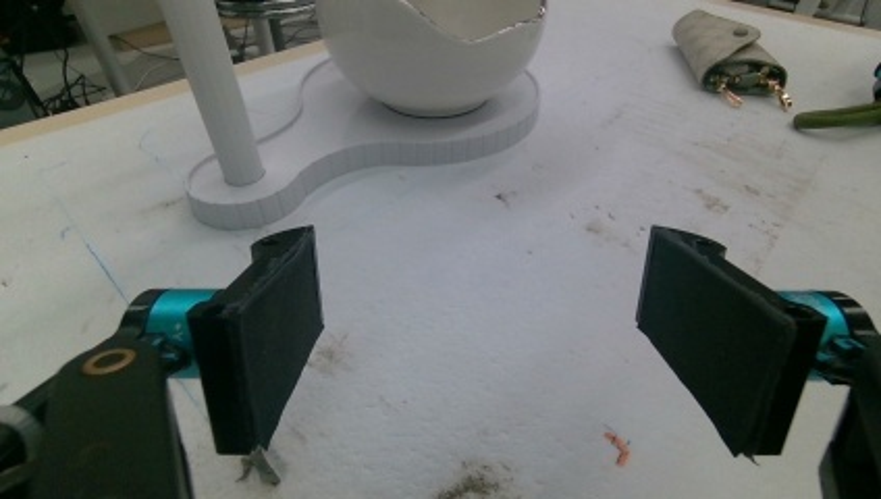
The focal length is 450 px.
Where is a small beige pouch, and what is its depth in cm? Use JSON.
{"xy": [736, 67], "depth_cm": 34.5}
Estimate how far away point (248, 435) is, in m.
0.072
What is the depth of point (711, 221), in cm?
23.6
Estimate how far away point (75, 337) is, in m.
0.174
